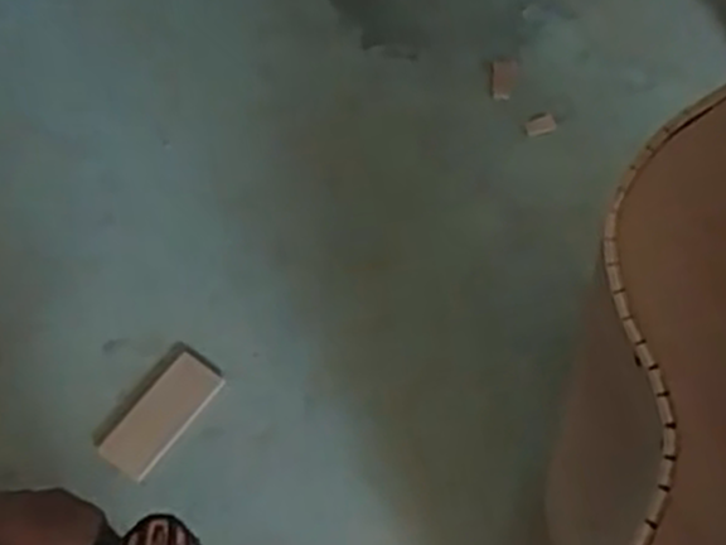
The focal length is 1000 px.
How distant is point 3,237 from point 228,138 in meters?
0.386

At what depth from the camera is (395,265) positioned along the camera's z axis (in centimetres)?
158.0

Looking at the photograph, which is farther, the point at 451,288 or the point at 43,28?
the point at 43,28

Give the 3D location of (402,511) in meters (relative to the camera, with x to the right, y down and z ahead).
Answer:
(0.063, 0.324, 1.414)

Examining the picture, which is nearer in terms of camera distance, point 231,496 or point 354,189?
point 231,496

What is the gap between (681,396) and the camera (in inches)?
28.27

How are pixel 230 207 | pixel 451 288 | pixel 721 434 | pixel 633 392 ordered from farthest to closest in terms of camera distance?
pixel 230 207
pixel 451 288
pixel 633 392
pixel 721 434

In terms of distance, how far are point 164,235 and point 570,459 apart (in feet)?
2.453

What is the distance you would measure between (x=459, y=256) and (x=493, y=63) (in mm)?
389

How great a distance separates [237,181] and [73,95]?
32.7cm

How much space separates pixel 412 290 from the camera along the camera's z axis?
154.3 centimetres

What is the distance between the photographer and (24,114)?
5.829ft

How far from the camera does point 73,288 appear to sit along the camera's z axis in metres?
1.607

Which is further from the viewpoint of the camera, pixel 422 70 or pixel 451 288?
pixel 422 70

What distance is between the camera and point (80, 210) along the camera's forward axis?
1.704m

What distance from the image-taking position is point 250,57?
1841 mm

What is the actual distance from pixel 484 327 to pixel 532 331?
7.3 cm

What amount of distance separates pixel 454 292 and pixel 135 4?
0.819 metres

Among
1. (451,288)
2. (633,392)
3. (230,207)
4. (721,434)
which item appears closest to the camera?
(721,434)

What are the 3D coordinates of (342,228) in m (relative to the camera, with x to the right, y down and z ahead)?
(-0.027, -0.075, 1.675)

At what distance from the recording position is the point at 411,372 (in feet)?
4.853

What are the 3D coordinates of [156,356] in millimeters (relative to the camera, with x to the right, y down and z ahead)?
(-291, 117, 1544)

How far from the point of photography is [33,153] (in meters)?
1.749
